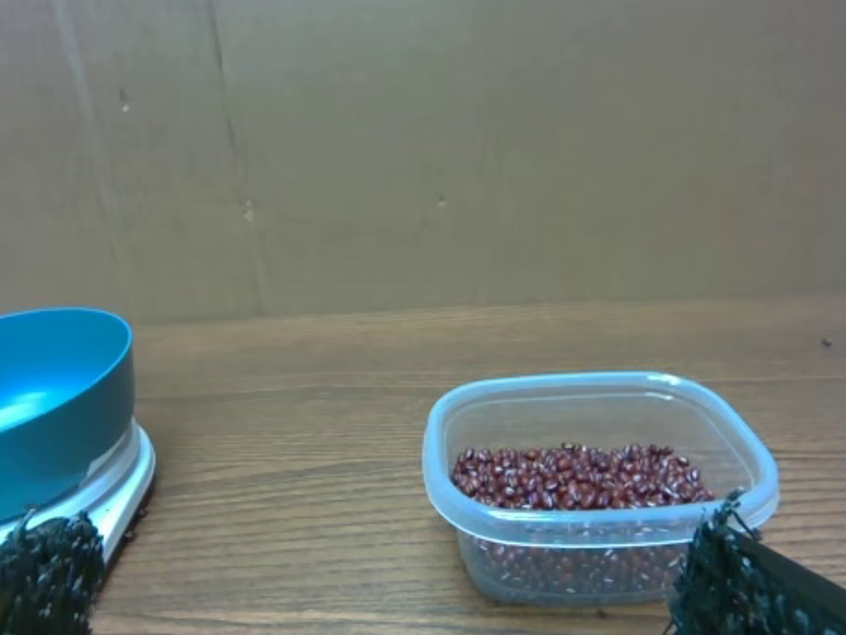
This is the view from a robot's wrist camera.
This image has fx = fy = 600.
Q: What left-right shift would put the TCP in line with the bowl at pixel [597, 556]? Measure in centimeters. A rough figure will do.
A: 9 cm to the right
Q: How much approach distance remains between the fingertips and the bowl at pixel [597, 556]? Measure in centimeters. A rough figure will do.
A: ~12 cm
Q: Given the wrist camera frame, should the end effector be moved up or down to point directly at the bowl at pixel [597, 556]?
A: Down
